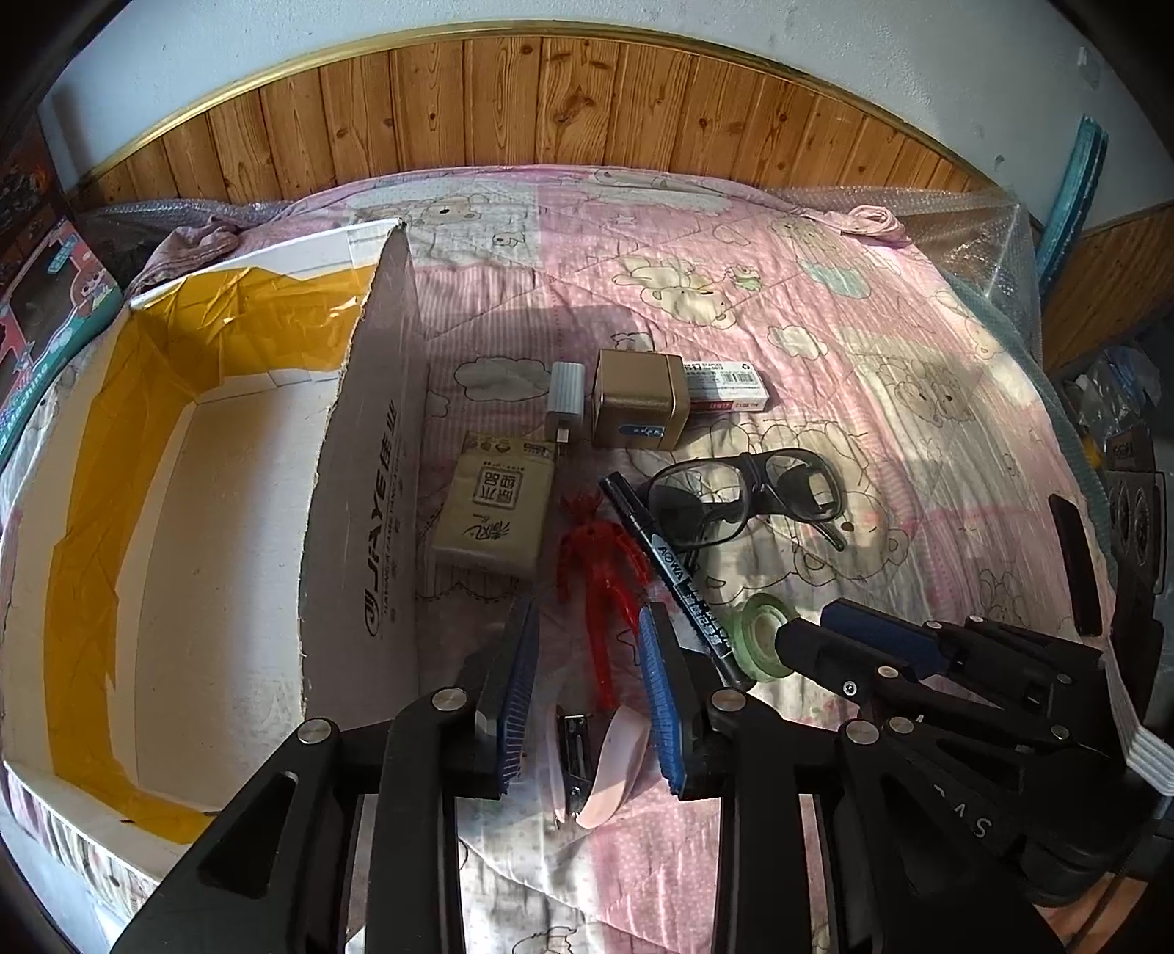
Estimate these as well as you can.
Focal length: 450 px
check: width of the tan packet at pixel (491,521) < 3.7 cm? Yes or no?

No.

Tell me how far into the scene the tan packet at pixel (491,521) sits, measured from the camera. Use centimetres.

22.4 cm.

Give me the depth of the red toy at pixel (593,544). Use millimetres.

238 mm.

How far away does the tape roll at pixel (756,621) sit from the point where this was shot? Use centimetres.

22.4 cm.

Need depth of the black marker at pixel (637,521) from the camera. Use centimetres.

23.3 cm.

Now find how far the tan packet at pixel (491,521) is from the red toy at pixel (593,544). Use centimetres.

5.5 cm.

